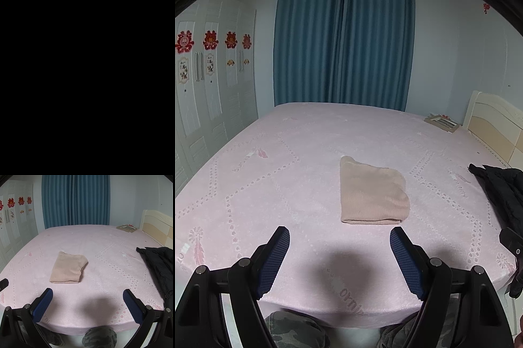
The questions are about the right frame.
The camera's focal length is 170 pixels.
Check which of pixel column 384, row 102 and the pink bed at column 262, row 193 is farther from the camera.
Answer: pixel column 384, row 102
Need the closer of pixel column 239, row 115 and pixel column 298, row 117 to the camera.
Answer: pixel column 298, row 117
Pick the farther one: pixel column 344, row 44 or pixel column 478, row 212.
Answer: pixel column 344, row 44
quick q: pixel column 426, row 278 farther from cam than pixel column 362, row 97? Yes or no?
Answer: no
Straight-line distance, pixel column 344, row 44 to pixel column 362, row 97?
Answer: 0.81 m
